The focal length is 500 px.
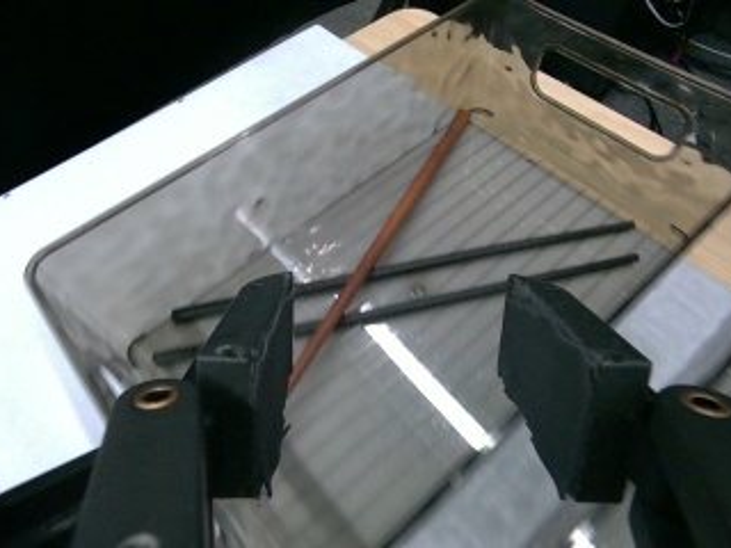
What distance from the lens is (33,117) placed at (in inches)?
13.24

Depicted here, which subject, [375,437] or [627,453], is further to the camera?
[375,437]

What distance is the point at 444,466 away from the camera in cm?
20.3

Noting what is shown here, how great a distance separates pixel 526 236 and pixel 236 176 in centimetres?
15.0

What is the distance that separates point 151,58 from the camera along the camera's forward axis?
38.8 centimetres

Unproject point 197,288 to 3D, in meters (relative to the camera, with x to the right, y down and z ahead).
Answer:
(-0.085, 0.008, 0.250)

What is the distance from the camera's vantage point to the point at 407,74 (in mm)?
257

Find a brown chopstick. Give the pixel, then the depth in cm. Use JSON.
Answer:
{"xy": [403, 215], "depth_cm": 26.5}

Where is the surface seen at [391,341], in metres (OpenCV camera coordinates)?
(0.012, 0.032, 0.234)

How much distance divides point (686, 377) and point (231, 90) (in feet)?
1.045

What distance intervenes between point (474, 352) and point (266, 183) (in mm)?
126

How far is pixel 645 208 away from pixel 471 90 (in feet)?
0.400

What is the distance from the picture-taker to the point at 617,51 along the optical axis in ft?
0.761

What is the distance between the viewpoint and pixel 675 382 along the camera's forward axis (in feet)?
0.716

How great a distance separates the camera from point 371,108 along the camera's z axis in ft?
0.841

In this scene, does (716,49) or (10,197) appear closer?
(10,197)

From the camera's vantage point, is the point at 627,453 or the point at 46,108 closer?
the point at 627,453

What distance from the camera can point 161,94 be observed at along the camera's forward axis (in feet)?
1.320
